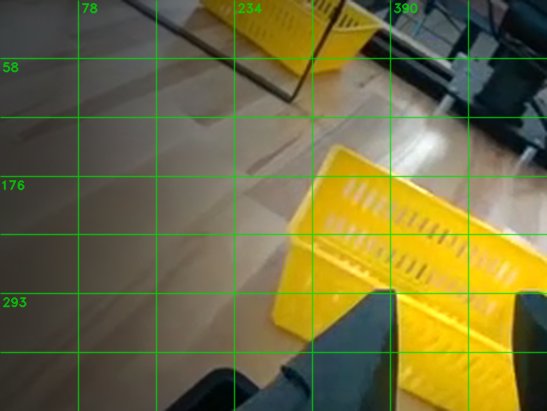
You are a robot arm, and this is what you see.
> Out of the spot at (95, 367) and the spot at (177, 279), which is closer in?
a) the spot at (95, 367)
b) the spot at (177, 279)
a
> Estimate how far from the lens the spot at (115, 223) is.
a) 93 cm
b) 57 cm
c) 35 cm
c
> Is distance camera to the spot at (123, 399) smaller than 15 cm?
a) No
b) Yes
a
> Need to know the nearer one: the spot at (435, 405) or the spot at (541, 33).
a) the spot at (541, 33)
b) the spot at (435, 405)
b
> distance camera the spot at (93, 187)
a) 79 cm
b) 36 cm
b
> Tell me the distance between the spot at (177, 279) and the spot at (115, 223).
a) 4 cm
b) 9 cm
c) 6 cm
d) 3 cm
a
